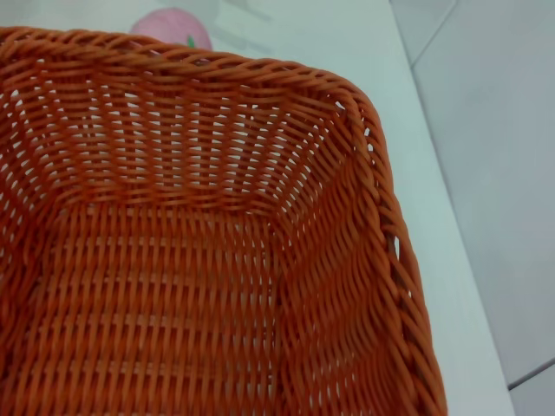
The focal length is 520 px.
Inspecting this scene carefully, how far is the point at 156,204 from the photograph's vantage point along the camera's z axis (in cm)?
35.8

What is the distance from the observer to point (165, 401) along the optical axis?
0.282 metres
